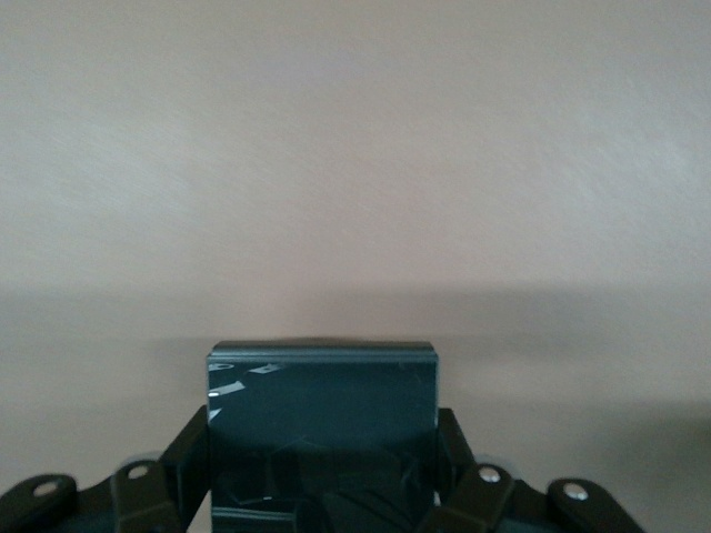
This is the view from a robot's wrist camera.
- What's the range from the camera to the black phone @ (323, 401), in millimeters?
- 135 millimeters.
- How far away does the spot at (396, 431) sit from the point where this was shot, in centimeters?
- 13.7 centimeters.
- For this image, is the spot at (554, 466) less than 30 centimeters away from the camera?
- Yes.
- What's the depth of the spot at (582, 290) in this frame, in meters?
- 0.191 meters.
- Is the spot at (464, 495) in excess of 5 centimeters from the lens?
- Yes.
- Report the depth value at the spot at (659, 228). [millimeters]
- 191 millimeters.
